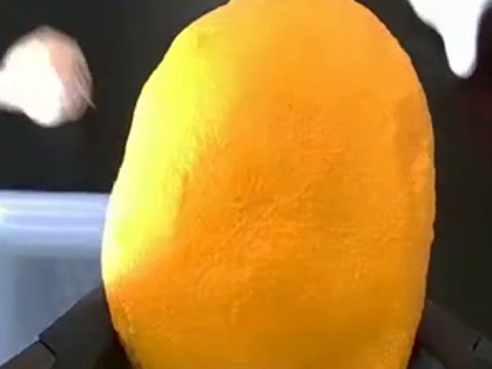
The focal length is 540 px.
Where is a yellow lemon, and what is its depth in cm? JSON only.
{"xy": [268, 218], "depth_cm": 6.8}
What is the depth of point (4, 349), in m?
0.289
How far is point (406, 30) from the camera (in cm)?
32.0
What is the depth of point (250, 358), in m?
0.071
